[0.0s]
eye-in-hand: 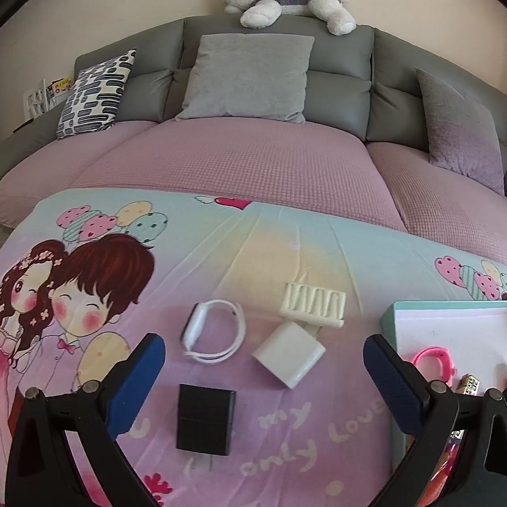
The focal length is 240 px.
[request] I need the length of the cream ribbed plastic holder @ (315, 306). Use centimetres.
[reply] Maybe 4.9 centimetres.
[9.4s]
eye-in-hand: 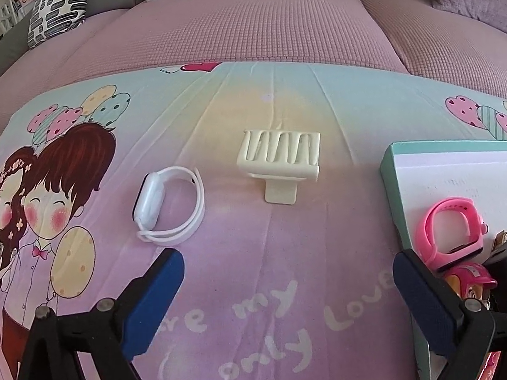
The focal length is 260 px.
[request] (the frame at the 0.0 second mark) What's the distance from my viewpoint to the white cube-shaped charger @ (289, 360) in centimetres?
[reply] The camera is 16.9 centimetres from the white cube-shaped charger @ (289, 360).
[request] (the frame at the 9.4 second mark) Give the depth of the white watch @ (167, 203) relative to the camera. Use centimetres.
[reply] 18.1 centimetres or so.
